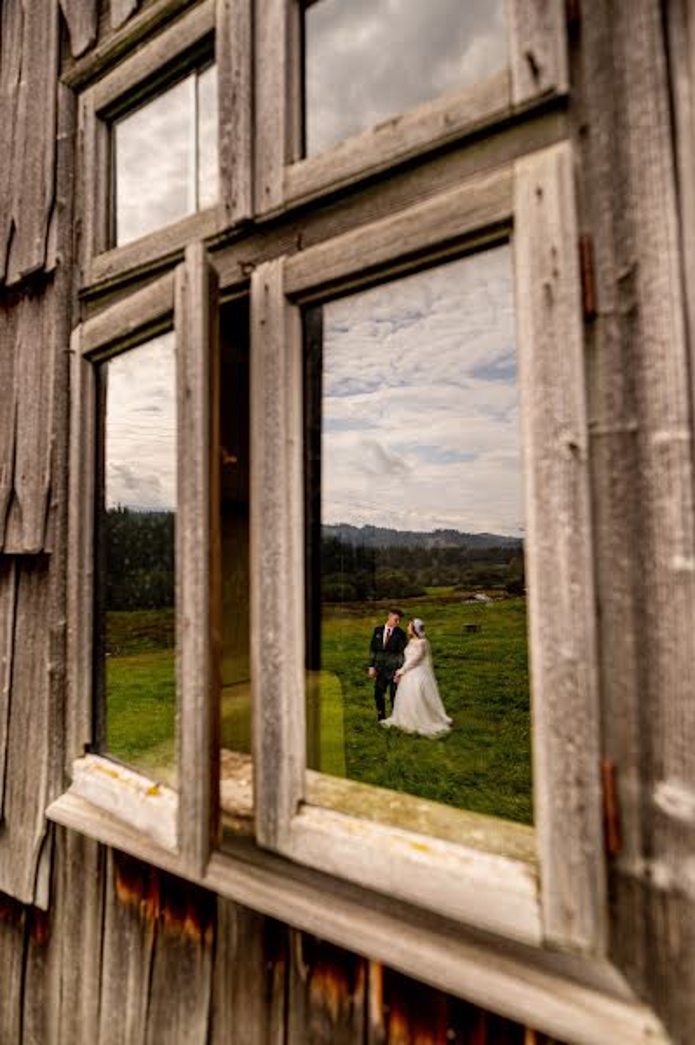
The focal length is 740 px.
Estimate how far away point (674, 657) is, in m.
0.765
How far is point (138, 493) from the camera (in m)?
1.160
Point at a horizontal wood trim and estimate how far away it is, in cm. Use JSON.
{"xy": [420, 869], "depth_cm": 86.6}
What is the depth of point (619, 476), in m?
0.803
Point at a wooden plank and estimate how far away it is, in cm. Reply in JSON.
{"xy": [556, 556], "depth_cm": 81.0}
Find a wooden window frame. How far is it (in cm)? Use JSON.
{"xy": [551, 561], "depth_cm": 81.2}
